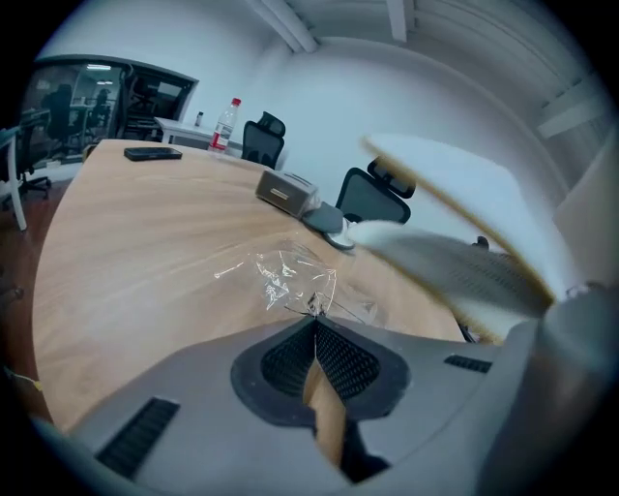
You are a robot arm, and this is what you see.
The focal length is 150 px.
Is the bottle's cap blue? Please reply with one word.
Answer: No
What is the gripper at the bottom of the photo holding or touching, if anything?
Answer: Its jaw tips are right at a piece of crinkled clear plastic, though it isn't clear whether they are gripping it.
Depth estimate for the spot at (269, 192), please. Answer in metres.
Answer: approx. 0.321 metres
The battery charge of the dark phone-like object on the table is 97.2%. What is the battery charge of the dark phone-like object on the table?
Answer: Its battery charge is 97.2%.
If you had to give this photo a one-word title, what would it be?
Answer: Office
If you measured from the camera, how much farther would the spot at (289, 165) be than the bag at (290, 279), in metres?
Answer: approx. 1.431 metres
